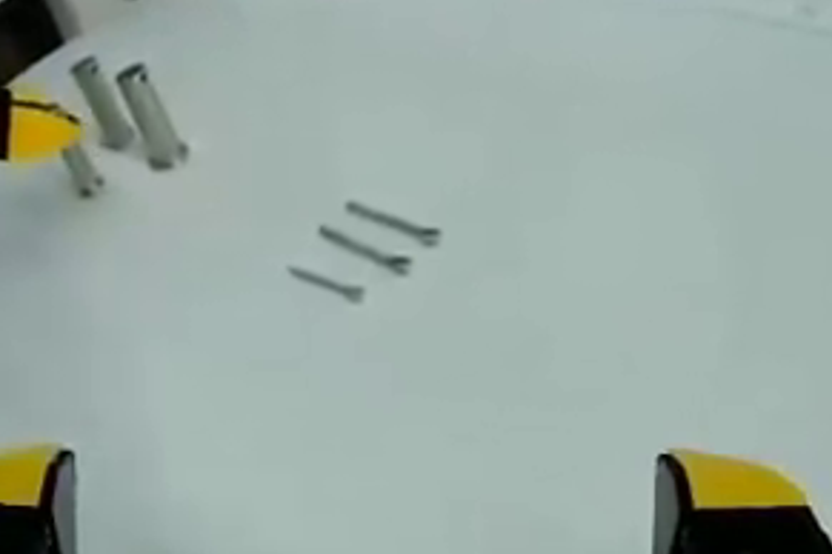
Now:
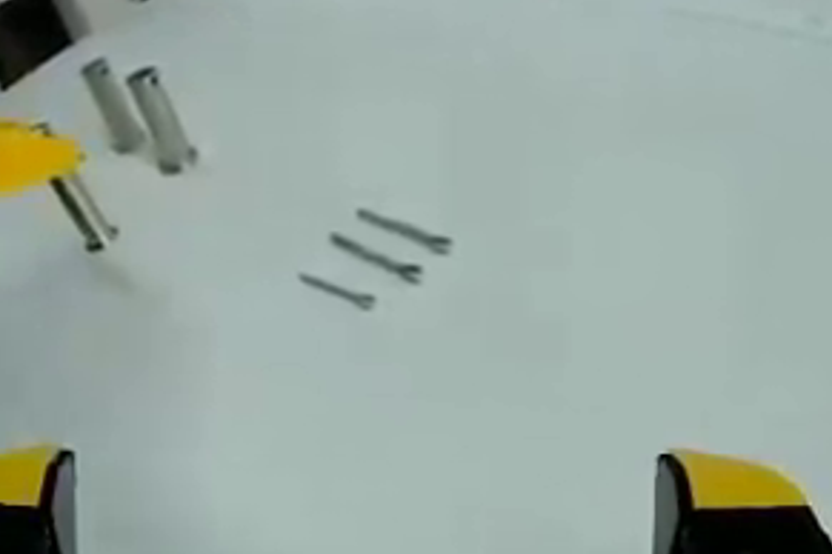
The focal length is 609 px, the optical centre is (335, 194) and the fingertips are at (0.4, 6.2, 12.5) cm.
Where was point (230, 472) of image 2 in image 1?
[219, 465]
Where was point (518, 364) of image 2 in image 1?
[508, 357]
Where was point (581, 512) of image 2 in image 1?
[570, 508]
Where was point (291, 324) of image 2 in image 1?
[280, 319]
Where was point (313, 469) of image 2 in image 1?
[301, 463]
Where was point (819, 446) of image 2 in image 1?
[813, 443]
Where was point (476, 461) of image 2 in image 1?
[464, 455]
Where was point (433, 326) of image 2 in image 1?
[421, 319]
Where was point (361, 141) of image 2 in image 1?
[350, 135]
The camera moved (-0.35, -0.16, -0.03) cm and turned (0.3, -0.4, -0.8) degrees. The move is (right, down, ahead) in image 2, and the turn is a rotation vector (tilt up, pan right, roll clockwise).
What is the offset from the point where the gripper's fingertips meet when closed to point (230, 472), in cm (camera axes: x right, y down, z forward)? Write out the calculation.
Match in image 1: (219, 465)
Lens distortion: too large to triangulate
Estimated depth: about 19.9 cm
Right of the camera: about -3.8 cm
Down from the camera: about 10.0 cm
Offset = (right, down, depth) - fingertips = (-3.8, 10.0, 19.9) - (0.4, 6.2, 12.5) = (-4.2, 3.8, 7.4) cm
If I closed now, would that point be between the fingertips? no
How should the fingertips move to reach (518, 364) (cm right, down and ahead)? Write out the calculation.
Match in image 1: (508, 357)
Lens distortion: small
Without the rotation = (508, 357) rotated by (-0.3, 0.4, 0.8) degrees = (511, 363)
Shift in x = 511 - 518 = -7 px, too small to triangulate
Estimated depth: about 20.7 cm
Right of the camera: about 6.6 cm
Down from the camera: about 6.1 cm
Offset = (right, down, depth) - fingertips = (6.6, 6.1, 20.7) - (0.4, 6.2, 12.5) = (6.2, -0.1, 8.2) cm
If I closed now, would that point be between the fingertips? no
